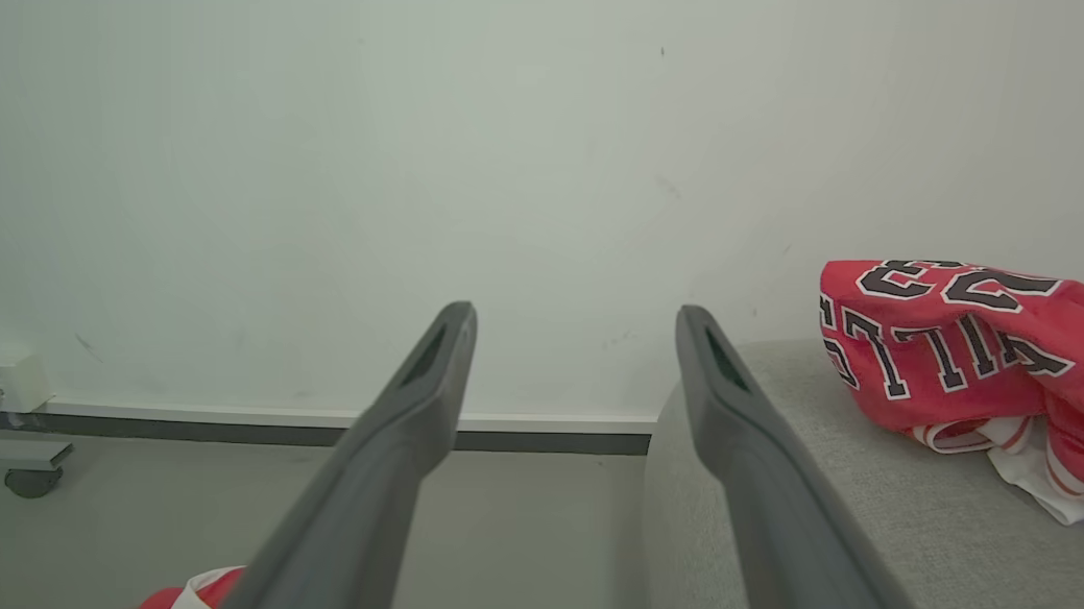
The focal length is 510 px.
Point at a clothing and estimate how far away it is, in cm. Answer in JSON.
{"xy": [970, 346], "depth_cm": 28.7}
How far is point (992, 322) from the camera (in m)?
0.25
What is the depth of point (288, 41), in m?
0.60
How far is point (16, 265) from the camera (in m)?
0.73
